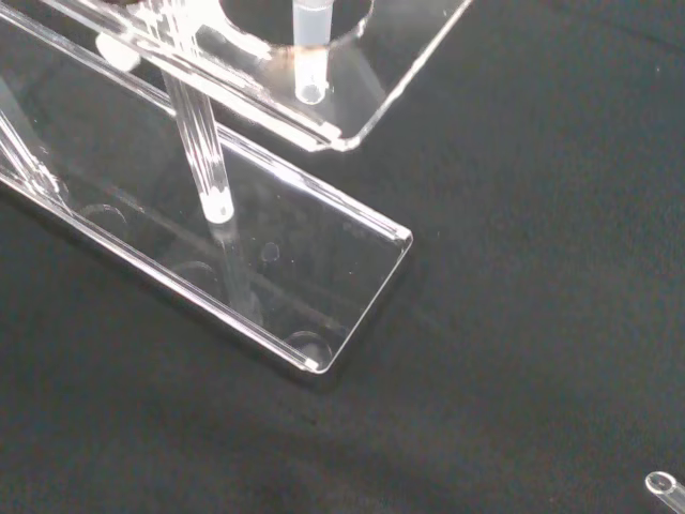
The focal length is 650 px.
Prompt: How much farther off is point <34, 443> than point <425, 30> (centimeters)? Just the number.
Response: 12.4

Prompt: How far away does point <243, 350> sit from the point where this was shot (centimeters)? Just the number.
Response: 33.2

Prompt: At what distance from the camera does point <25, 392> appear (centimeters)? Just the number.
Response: 31.8

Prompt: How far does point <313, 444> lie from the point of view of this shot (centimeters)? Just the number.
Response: 31.4

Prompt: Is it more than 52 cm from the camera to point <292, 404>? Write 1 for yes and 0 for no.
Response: 0

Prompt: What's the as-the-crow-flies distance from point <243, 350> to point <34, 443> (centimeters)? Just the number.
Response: 10.4

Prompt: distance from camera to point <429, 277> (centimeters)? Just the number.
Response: 35.5

